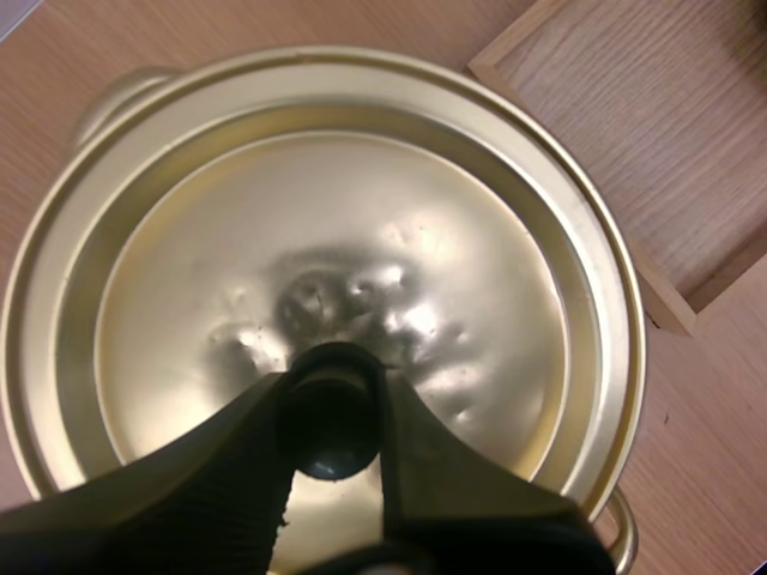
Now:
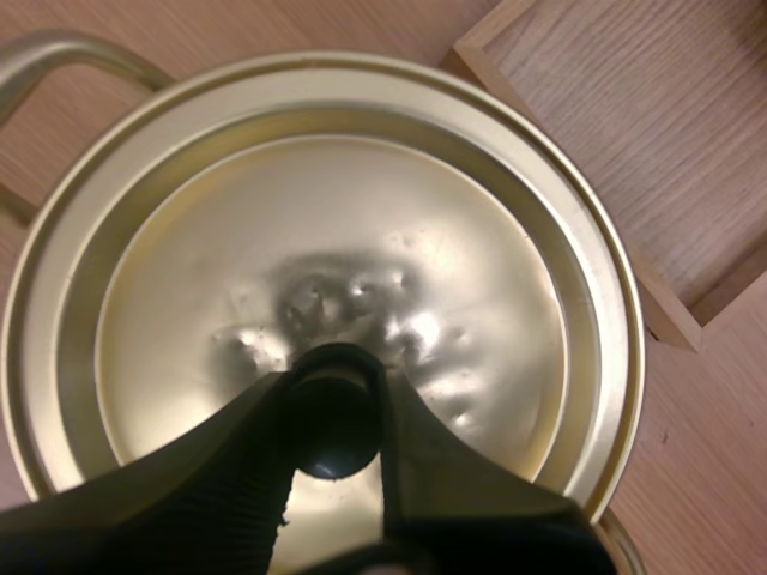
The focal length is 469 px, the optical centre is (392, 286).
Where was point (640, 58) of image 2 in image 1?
[638, 70]
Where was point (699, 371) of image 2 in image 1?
[698, 357]
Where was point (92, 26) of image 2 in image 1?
[158, 53]
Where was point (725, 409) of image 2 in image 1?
[724, 392]
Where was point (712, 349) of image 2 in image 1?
[710, 336]
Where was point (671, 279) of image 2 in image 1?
[669, 271]
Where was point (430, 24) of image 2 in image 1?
[448, 44]
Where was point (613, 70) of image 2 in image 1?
[613, 81]
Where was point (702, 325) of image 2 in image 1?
[697, 312]
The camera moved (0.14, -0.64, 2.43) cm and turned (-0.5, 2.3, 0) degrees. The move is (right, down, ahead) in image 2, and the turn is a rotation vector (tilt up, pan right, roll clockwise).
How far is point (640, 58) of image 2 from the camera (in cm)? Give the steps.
Same point in image 1: (638, 70)
Lens distortion: small
With the camera's turn undone = (638, 70) rotated by (0.5, -2.3, 0) degrees = (615, 69)
Parallax in x = 615 - 640 = -25 px
Pixels from centre = 615 - 392 = 223 px
Depth = (focal length * move right - pixels from centre * move ahead) / parallax = (469 * 0.14 - 223 * 2.43) / (-25) = (65.66 - 541.89) / (-25) = -476.23 / (-25) = 19.0 cm
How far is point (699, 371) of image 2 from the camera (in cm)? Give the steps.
Same point in image 1: (698, 357)
Lens distortion: small
With the camera's turn undone = (698, 357) rotated by (0.5, -2.3, 0) degrees = (671, 351)
Parallax in x = 671 - 699 = -28 px
Pixels from centre = 671 - 392 = 279 px
Depth = (focal length * move right - pixels from centre * move ahead) / parallax = (469 * 0.14 - 279 * 2.43) / (-28) = (65.66 - 677.97) / (-28) = -612.31 / (-28) = 21.9 cm
